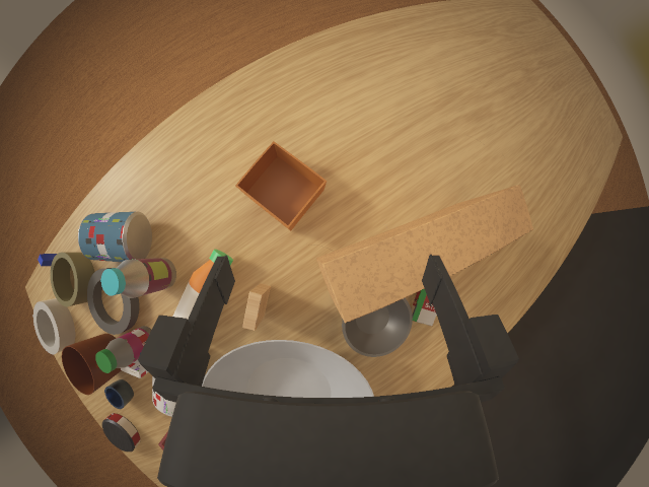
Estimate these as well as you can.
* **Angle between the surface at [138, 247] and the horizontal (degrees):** 90 degrees
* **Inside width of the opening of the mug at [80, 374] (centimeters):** 8 centimetres
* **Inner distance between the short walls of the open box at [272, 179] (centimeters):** 8 centimetres
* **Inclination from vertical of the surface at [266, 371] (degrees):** 90 degrees
